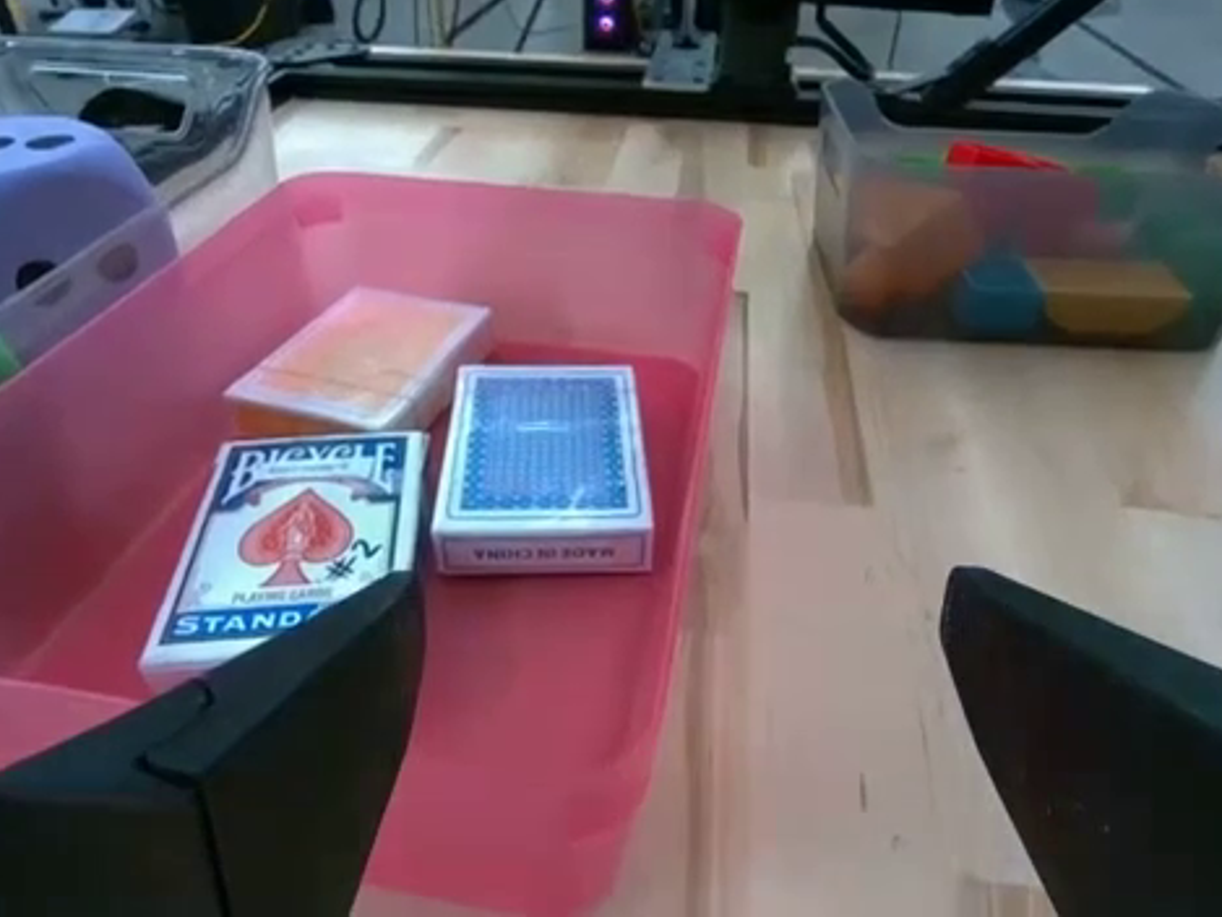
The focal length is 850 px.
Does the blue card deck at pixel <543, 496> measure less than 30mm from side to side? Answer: no
